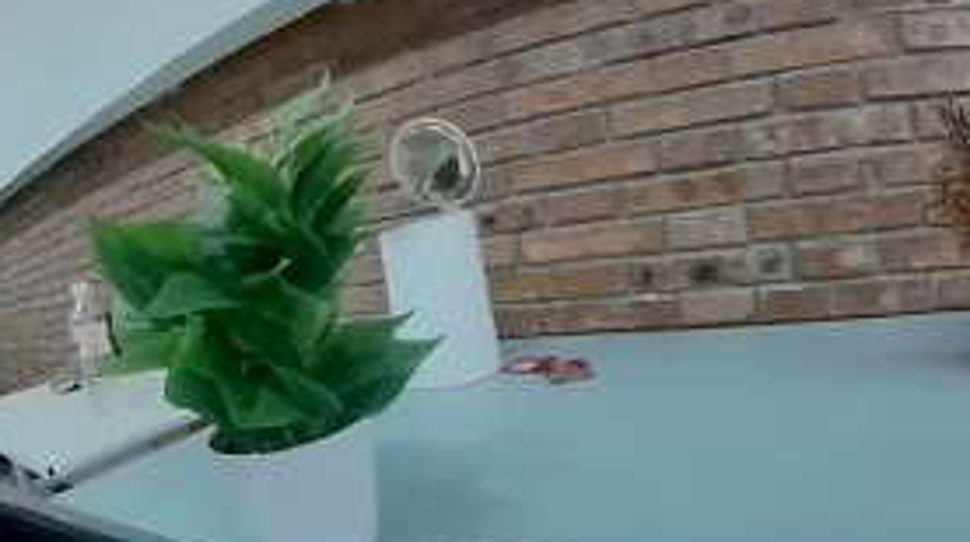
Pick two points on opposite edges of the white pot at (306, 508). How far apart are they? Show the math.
Actual size: about 8.4 cm
Edge pixels: (240, 523), (377, 491)
Size in the image = sqrt((377 - 240)^2 + (523 - 491)^2) = 141 px
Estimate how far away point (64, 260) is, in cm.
161.2
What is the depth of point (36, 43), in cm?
125.0
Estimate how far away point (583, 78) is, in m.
0.744
